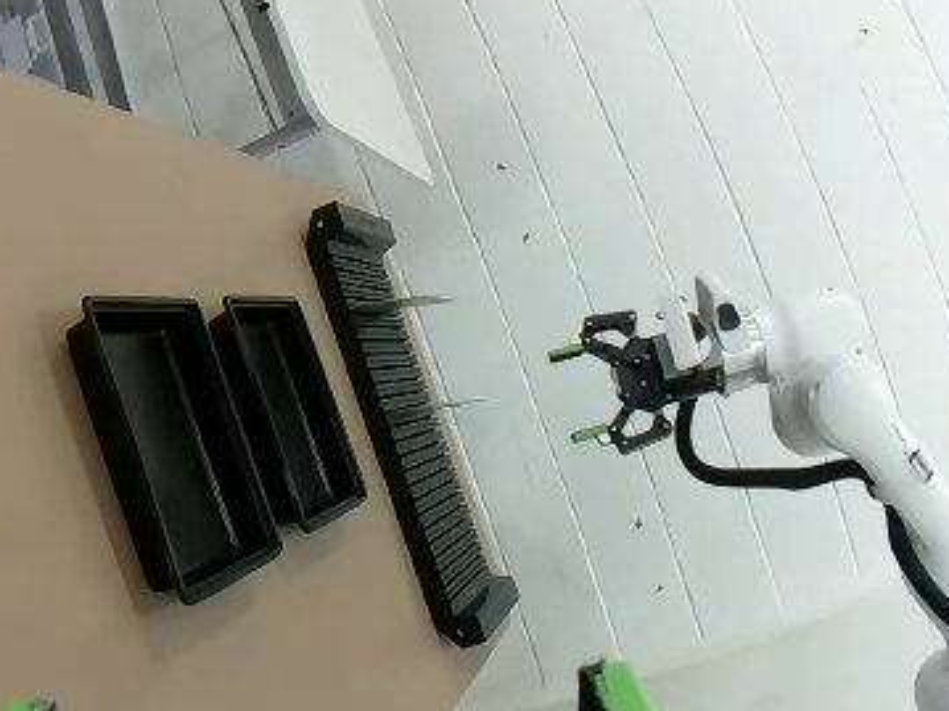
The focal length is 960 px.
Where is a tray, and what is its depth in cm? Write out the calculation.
Position in the image: (167, 426)
Opposite edges: (123, 299), (223, 588)
Size in pixels = sqrt((223 - 123)^2 + (588 - 299)^2) = 306 px
Physical size: about 19.0 cm
Distance from the camera = focal length * physical size / size in pixels = 960 * 19.0 / 306 = 59.6 cm
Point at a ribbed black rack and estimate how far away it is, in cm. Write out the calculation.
Position in the image: (347, 241)
Opposite edges: (336, 205), (485, 638)
Size in pixels = sqrt((485 - 336)^2 + (638 - 205)^2) = 458 px
Physical size: about 47.7 cm
Distance from the camera = focal length * physical size / size in pixels = 960 * 47.7 / 458 = 100.0 cm
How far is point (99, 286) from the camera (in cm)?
61.0
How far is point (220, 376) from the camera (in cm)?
66.4
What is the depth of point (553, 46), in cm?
208.1
